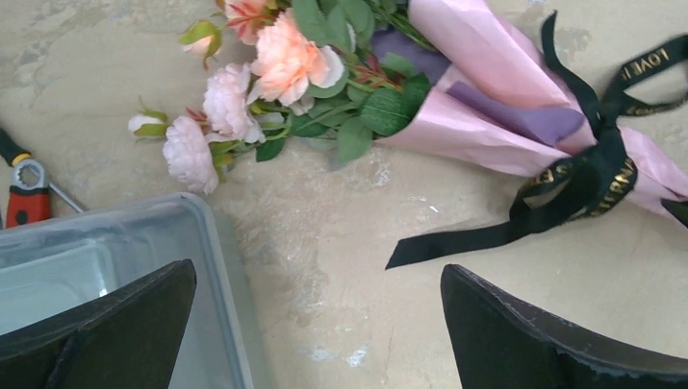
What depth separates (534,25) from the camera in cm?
40.8

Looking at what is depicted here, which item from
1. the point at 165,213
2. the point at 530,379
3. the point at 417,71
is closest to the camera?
the point at 530,379

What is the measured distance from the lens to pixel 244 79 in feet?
1.122

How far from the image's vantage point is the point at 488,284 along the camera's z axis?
117 mm

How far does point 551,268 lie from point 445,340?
12.5 cm

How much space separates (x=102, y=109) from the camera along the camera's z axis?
15.96 inches

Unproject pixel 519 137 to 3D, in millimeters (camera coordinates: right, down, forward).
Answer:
(133, -43, 317)

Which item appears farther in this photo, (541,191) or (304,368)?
(304,368)

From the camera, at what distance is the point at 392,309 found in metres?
0.401

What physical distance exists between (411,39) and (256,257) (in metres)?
0.245

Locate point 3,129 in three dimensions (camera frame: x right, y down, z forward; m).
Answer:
(-0.339, -0.065, 0.404)

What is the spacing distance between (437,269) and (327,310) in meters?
0.113

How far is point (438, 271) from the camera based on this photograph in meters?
0.402

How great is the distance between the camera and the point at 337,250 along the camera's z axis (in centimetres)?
40.2

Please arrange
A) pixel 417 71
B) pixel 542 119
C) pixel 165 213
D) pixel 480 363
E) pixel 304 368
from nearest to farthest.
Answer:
pixel 480 363 → pixel 165 213 → pixel 542 119 → pixel 417 71 → pixel 304 368

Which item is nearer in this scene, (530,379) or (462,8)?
(530,379)

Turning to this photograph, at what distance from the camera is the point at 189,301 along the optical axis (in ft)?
0.463

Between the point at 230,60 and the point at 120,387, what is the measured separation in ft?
1.191

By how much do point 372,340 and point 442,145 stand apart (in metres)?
0.198

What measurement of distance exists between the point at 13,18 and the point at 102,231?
343 mm

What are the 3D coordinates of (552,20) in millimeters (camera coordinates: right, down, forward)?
(203, -169, 406)

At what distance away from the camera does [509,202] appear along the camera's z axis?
404 millimetres

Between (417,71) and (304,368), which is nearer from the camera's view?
(417,71)
